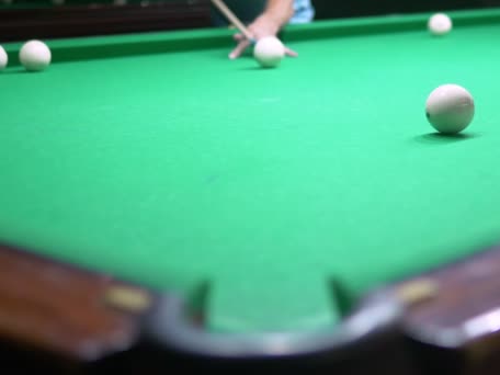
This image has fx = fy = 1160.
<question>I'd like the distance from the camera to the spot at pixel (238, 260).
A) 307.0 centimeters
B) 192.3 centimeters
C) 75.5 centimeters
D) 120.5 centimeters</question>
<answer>D</answer>
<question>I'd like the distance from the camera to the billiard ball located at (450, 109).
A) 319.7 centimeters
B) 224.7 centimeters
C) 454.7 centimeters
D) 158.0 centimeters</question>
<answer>D</answer>
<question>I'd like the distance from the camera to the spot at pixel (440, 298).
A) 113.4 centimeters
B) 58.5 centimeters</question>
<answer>A</answer>
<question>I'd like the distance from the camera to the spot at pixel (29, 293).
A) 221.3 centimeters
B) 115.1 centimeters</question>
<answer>B</answer>
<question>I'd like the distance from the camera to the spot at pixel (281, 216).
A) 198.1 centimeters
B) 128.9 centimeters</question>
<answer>B</answer>
